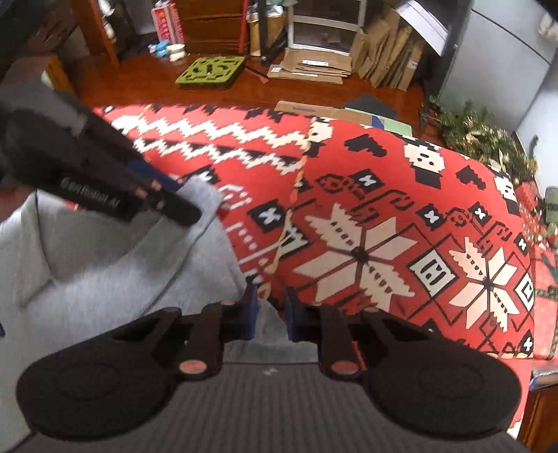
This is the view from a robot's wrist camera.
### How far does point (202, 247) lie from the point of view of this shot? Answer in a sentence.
The camera is 20 cm from point (202, 247).

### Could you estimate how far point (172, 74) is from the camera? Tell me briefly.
Approximately 139 cm.

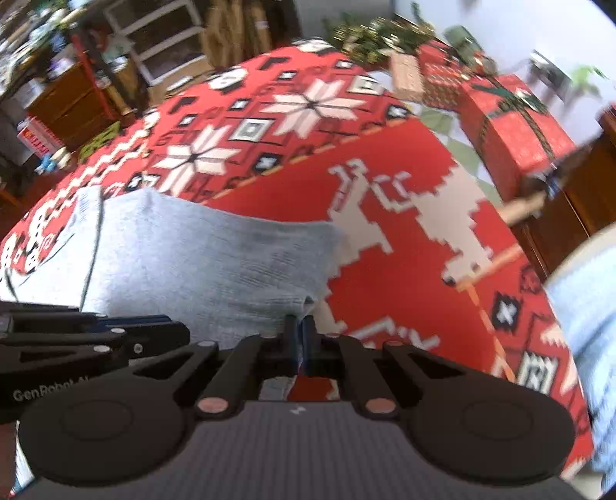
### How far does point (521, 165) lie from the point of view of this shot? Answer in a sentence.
The camera is 55 cm from point (521, 165).

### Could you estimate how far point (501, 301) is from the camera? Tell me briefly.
Approximately 16 cm.

